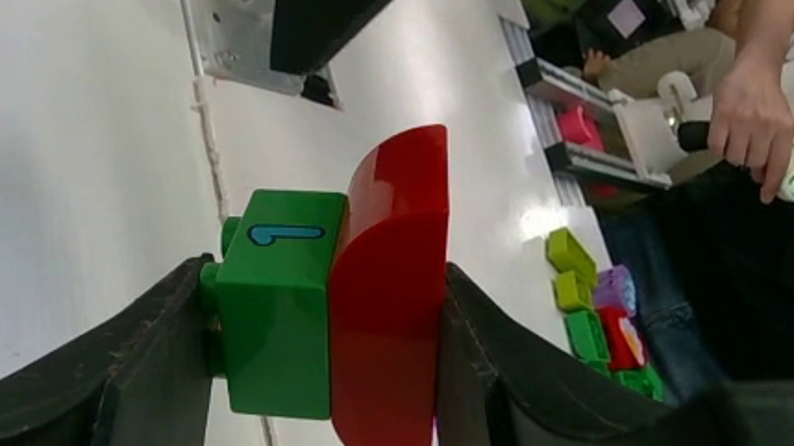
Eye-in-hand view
Is it wrong to say the green lego at (265, 293) isn't to the left of the red lego at (393, 237)?
yes

If the arm adds an item to the left end of the row formed by the red lego at (393, 237) and the green lego at (265, 293), which one does it go next to, the red lego at (393, 237) or the green lego at (265, 293)?
the green lego

